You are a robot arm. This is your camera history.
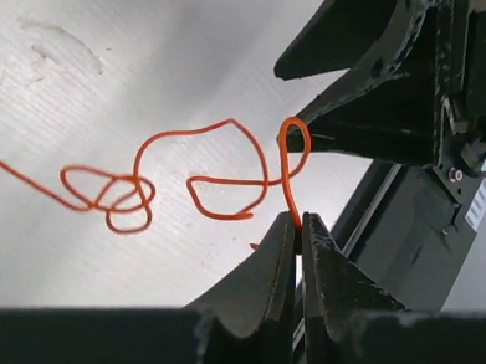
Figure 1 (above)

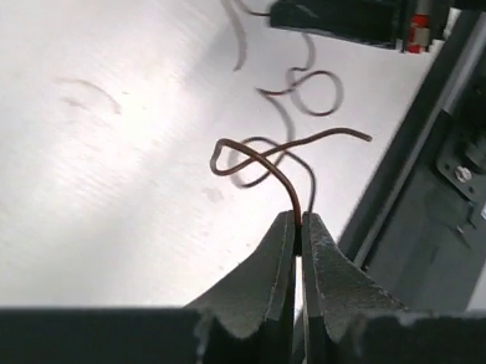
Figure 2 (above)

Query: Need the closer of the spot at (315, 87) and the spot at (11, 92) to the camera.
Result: spot at (11, 92)
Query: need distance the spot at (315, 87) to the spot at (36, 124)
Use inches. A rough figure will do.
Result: 8
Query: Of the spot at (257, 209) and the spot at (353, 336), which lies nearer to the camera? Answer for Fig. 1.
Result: spot at (353, 336)
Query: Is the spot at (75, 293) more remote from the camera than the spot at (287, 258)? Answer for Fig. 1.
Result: yep
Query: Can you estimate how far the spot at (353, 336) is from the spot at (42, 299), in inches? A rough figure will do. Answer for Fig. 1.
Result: 11
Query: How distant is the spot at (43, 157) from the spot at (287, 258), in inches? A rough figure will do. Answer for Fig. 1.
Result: 8
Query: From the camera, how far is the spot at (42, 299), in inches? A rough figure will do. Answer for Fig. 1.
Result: 11
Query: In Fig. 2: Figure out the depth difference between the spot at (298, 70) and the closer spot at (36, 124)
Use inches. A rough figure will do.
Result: 3
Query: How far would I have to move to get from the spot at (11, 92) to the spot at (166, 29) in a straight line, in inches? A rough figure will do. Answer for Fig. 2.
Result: 4
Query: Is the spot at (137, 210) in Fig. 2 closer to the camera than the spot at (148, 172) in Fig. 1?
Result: nope
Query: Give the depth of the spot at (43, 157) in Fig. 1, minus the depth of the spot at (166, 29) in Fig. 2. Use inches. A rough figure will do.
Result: -4
